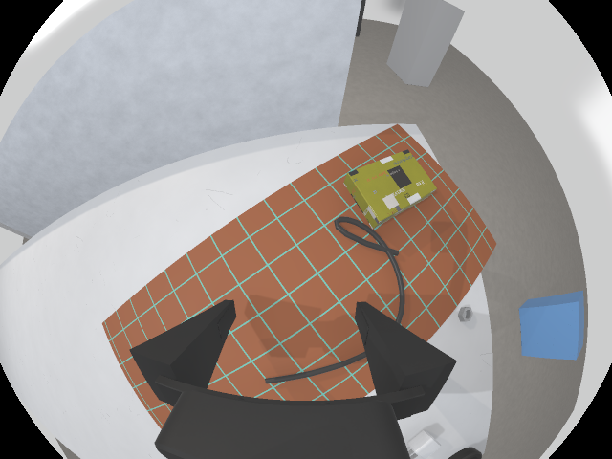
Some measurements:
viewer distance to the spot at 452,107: 160.9 cm
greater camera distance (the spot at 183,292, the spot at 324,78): the spot at 324,78
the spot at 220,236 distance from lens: 19.5 cm
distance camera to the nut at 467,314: 17.2 cm
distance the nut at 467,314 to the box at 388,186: 17.2 cm
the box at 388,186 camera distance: 19.2 cm
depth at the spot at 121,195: 20.9 cm
